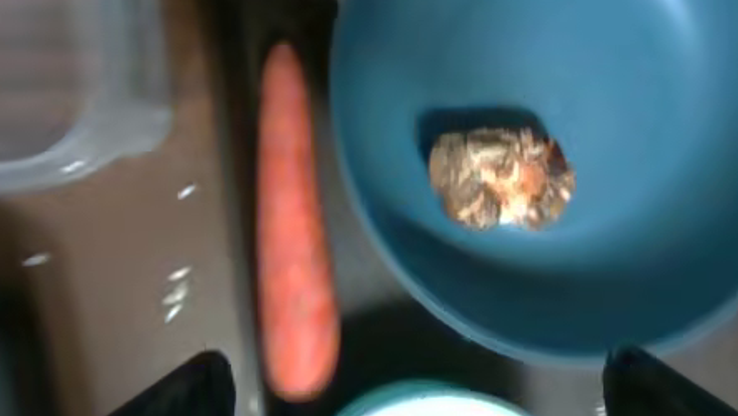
the point at column 323, row 75 camera distance:
8.9 inches
the point at column 442, row 203 z-depth:
8.3 inches
sensor-to-point at column 725, row 45 distance:
8.8 inches
depth at the point at column 205, row 35:
8.6 inches
the point at column 625, row 187 depth value:
9.5 inches
distance the point at column 625, row 187 to the point at column 539, row 135:
2.4 inches
sensor-to-point at column 160, row 318 distance:
9.0 inches
